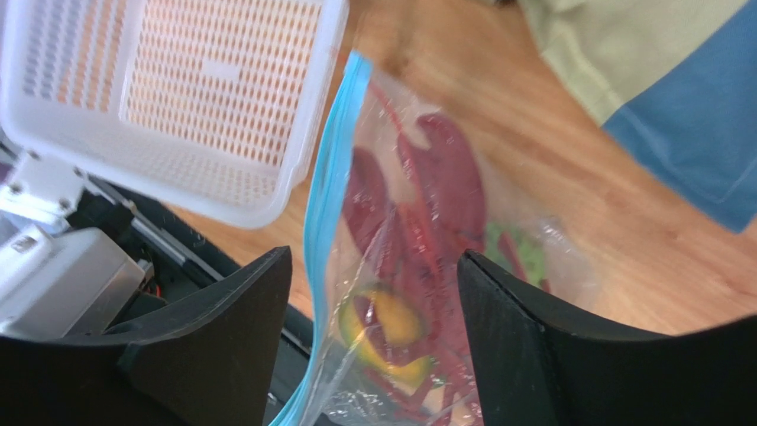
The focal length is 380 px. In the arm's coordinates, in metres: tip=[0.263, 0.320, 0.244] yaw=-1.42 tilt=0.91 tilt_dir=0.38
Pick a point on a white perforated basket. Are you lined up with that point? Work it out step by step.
White perforated basket: pixel (164, 90)
Spot straight below the gripper: (443, 228)
Offset right in the picture: about -0.328 m
Offset up in the picture: about 0.162 m
Picture right, in the arm's axes = (cos(yaw), sin(yaw)) = (cos(-1.42), sin(-1.42)) = (0.150, -0.989)
Picture up, in the arm's axes = (-sin(yaw), cos(yaw)) = (0.989, 0.150)
Move = offset right * picture right + offset up * picture up = -0.328 * (0.150, -0.989) + 0.162 * (0.989, 0.150) = (0.111, 0.349) m
Goal = tip + move = (0.263, 0.320) + (0.111, 0.349) = (0.374, 0.669) m
Distance to move = sqrt(0.111^2 + 0.349^2) = 0.366 m
Lined up (within 0.02 m)? 0.366 >= 0.02, so no
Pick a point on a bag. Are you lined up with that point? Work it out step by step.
Bag: pixel (650, 58)
Spot straight below the gripper: (443, 228)
Offset right in the picture: about 0.141 m
Offset up in the picture: about 0.112 m
Picture right, in the arm's axes = (cos(yaw), sin(yaw)) = (cos(-1.42), sin(-1.42)) = (0.150, -0.989)
Picture up, in the arm's axes = (-sin(yaw), cos(yaw)) = (0.989, 0.150)
Move = offset right * picture right + offset up * picture up = 0.141 * (0.150, -0.989) + 0.112 * (0.989, 0.150) = (0.132, -0.123) m
Goal = tip + move = (0.263, 0.320) + (0.132, -0.123) = (0.395, 0.197) m
Distance to move = sqrt(0.132^2 + (-0.123)^2) = 0.180 m
Lined up (within 0.02 m)? 0.180 >= 0.02, so no
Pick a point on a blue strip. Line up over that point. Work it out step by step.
Blue strip: pixel (684, 126)
Spot straight below the gripper: (443, 228)
Offset right in the picture: about 0.168 m
Offset up in the picture: about 0.073 m
Picture right, in the arm's axes = (cos(yaw), sin(yaw)) = (cos(-1.42), sin(-1.42)) = (0.150, -0.989)
Picture up, in the arm's axes = (-sin(yaw), cos(yaw)) = (0.989, 0.150)
Move = offset right * picture right + offset up * picture up = 0.168 * (0.150, -0.989) + 0.073 * (0.989, 0.150) = (0.097, -0.155) m
Goal = tip + move = (0.263, 0.320) + (0.097, -0.155) = (0.360, 0.165) m
Distance to move = sqrt(0.097^2 + (-0.155)^2) = 0.183 m
Lined up to begin with (within 0.02 m)? 0.183 >= 0.02, so no
